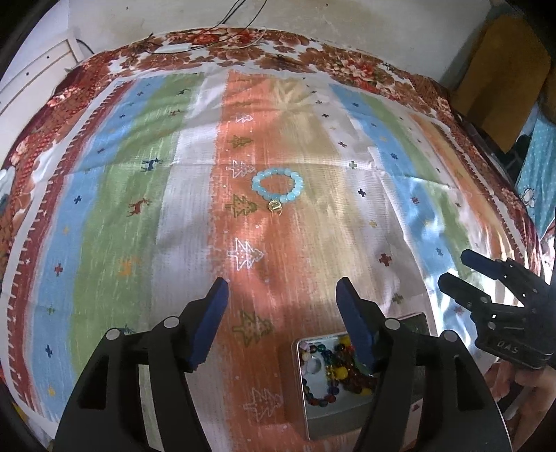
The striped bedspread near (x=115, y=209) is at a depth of 22.8 cm.
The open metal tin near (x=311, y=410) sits 16.0 cm from the camera.
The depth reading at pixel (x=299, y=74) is 54.5 cm.
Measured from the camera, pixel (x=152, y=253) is 21.3 cm away.
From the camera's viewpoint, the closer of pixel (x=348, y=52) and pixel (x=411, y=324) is pixel (x=411, y=324).
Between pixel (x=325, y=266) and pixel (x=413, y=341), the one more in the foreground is pixel (x=413, y=341).
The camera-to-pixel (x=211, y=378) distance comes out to 16.1 cm.
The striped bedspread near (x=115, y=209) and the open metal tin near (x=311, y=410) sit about 34.4 cm from each other.
